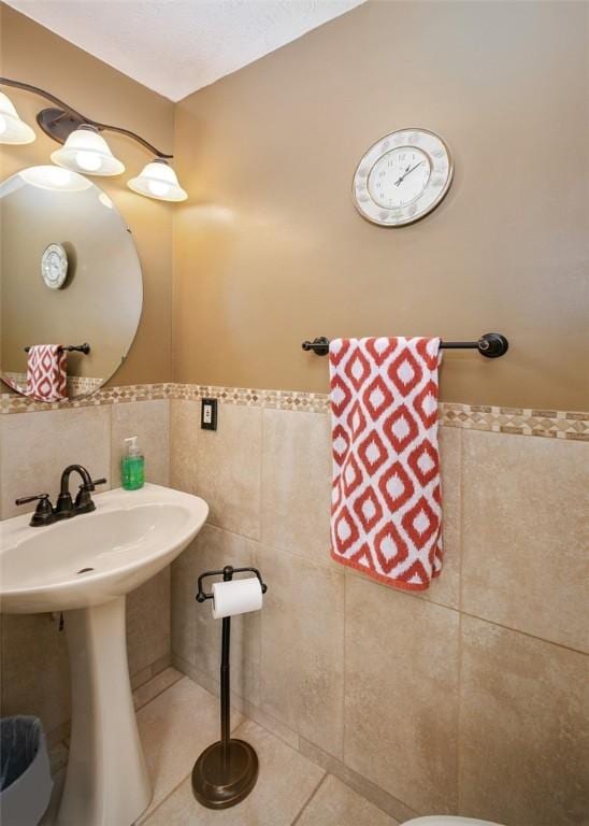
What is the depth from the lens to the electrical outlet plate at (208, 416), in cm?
149.6
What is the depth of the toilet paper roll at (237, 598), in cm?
118.8
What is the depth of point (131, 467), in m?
1.443
